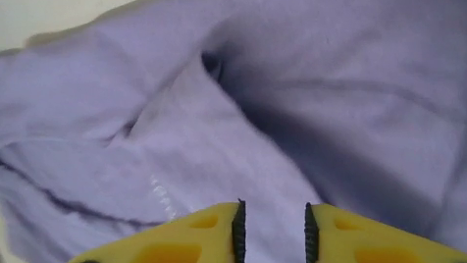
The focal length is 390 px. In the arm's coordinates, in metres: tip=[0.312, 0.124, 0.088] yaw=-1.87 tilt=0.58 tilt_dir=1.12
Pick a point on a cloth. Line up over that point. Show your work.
Cloth: pixel (387, 71)
Where the gripper would land: (378, 110)
Offset right in the picture ~ 0.001 m
Offset up in the picture ~ 0.016 m
Picture right, in the arm's axes = (cos(yaw), sin(yaw)) = (cos(-1.87), sin(-1.87)) = (-0.295, -0.956)
Picture up, in the arm's axes = (-sin(yaw), cos(yaw)) = (0.956, -0.295)
Move = offset right * picture right + offset up * picture up = 0.001 * (-0.295, -0.956) + 0.016 * (0.956, -0.295) = (0.015, -0.006) m
New position = tip + move = (0.312, 0.124) + (0.015, -0.006) = (0.327, 0.118) m
Length of the move = sqrt(0.015**2 + (-0.006)**2) = 0.016 m
Lined up already (within 0.02 m)? 0.016 < 0.02, so yes
